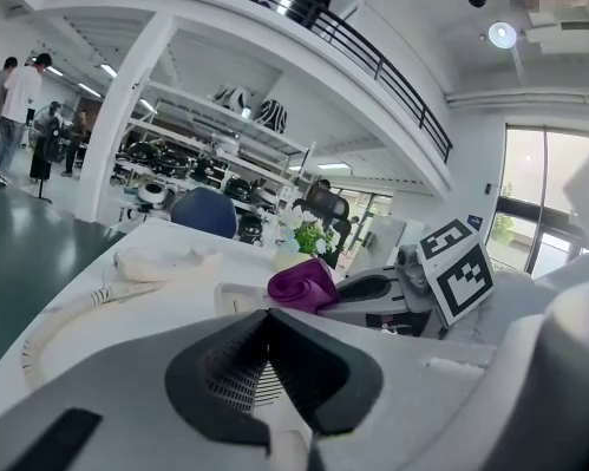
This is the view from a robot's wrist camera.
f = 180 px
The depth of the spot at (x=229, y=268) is 0.4 metres.
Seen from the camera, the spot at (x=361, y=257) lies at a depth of 4.2 metres.
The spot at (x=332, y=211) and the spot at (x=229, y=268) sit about 1.1 metres from each other.
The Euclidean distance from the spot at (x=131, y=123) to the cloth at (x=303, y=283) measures 2.2 metres.
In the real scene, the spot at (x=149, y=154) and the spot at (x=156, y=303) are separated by 2.0 metres, point to point.
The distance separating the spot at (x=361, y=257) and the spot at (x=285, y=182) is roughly 3.1 metres.
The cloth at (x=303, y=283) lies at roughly 0.2 metres from the camera.
